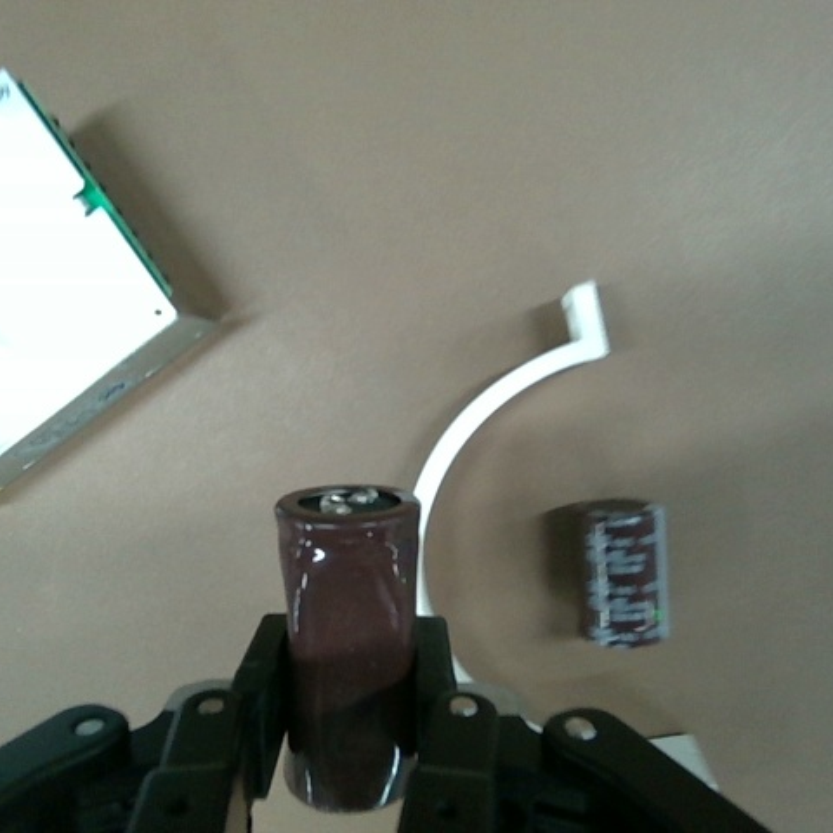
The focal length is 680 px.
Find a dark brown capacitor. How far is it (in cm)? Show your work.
Pixel: (349, 634)
Endpoints: (288, 648), (415, 648)
Size in the image = 415 - 288 = 127 px
Physical size: about 2.5 cm
Distance from the camera = focal length * physical size / size in the image = 680 * 2.5 / 127 = 13.4 cm
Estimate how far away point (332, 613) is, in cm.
12.8
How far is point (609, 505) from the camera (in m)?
0.238
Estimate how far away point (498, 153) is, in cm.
24.3
